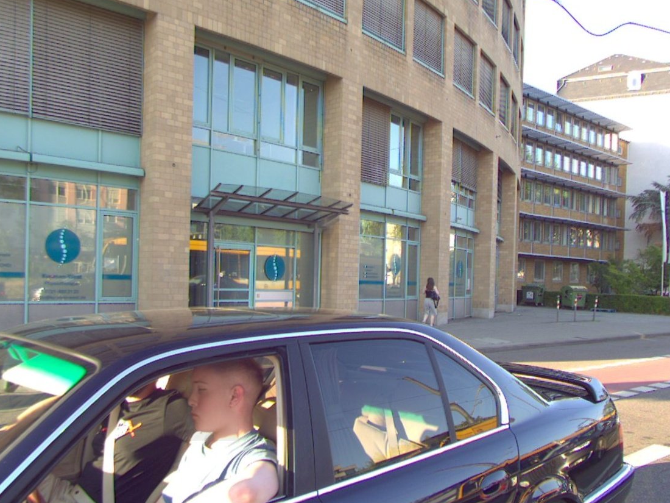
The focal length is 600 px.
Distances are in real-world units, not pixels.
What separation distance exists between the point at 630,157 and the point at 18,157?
190 ft

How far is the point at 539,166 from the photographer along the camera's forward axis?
50.0 metres

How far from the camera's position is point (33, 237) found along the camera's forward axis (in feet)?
39.3

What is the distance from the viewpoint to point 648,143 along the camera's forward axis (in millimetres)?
62183

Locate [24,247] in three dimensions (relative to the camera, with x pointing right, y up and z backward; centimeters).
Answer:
(-614, 7, -1184)

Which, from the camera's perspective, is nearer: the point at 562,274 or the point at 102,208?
the point at 102,208

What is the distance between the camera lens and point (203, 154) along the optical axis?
1446cm

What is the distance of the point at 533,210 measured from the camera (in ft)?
163

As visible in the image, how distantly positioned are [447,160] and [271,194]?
7943 mm

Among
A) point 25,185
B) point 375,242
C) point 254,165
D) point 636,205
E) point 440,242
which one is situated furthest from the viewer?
point 636,205

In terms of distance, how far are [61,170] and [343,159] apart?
24.1 feet

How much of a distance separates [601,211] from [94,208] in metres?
53.8

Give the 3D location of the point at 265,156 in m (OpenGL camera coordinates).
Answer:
(-1.81, 2.34, -15.73)

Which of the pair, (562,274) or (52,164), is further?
(562,274)

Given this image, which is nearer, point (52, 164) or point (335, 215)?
point (52, 164)

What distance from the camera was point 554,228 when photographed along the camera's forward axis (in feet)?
169

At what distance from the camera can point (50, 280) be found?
12.2 meters

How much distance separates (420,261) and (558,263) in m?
37.1

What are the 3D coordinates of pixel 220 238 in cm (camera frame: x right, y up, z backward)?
(-278, 31, -1472)

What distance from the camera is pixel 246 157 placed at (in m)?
15.3

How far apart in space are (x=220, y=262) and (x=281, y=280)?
192 cm

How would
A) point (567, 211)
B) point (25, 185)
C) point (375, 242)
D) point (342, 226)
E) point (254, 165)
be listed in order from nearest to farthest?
1. point (25, 185)
2. point (254, 165)
3. point (342, 226)
4. point (375, 242)
5. point (567, 211)

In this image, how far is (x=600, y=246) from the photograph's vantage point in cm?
5684
